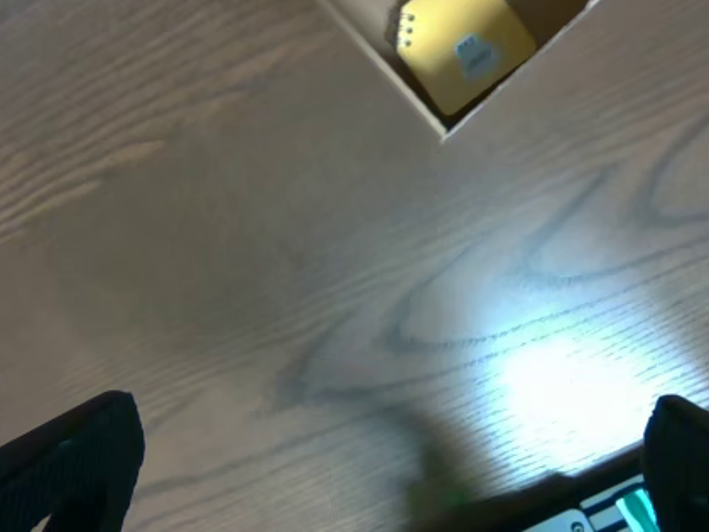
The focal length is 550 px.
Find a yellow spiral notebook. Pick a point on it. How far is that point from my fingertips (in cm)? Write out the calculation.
Where the fingertips would meet: at (381, 423), depth ~ 9.5 cm
Yellow spiral notebook: at (463, 41), depth ~ 38.1 cm
Ahead = object depth - fingertip depth = 38.1 - 9.5 = 28.6 cm
Right of the fingertips ~ 5.4 cm
Down from the fingertips ~ -16.4 cm
Distance = sqrt(ahead**2 + right**2 + down**2) = sqrt(28.6**2 + 5.4**2 + (-16.4)**2) = 33.4 cm
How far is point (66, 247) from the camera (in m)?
0.435
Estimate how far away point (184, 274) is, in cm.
43.0
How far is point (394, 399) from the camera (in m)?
0.428
